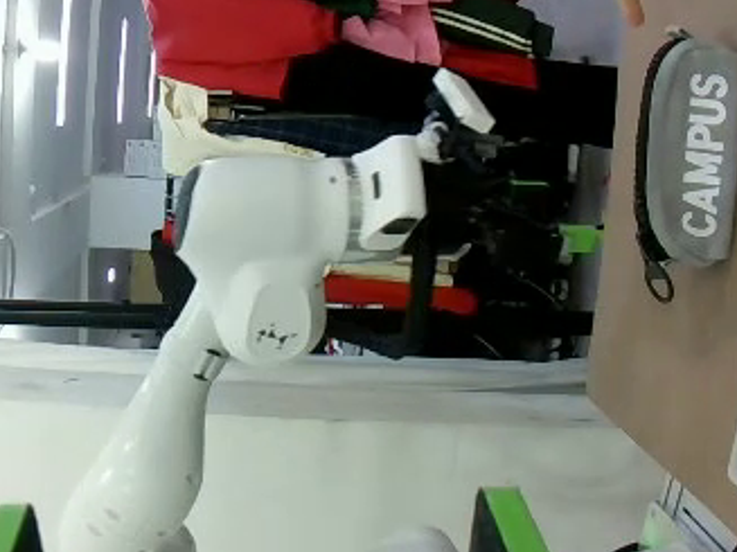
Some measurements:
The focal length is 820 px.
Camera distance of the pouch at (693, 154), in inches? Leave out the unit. 28
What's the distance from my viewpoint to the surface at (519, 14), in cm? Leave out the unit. 185
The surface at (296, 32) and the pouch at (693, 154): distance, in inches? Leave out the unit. 47
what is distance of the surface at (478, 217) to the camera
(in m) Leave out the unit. 0.66
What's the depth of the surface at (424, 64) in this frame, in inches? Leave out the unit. 72
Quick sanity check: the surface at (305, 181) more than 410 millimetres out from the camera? yep
